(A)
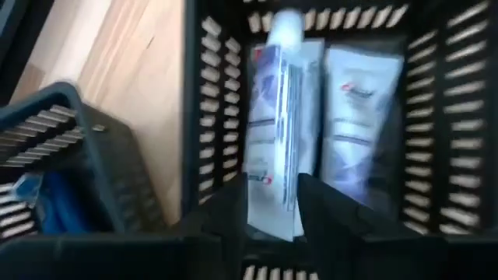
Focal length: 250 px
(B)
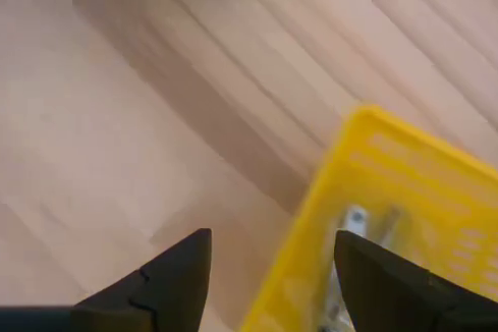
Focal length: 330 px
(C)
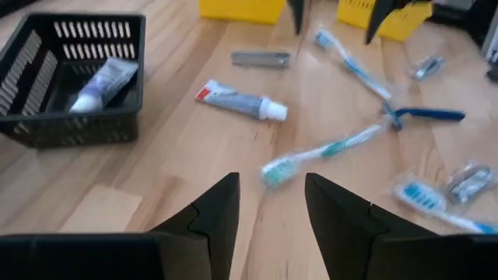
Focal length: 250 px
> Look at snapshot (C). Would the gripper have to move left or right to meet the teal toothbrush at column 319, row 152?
right
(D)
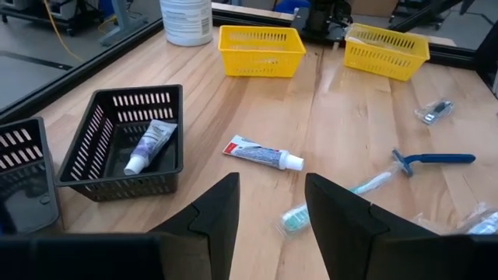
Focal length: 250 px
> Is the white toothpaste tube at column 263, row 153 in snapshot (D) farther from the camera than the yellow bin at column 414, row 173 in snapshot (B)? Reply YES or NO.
YES
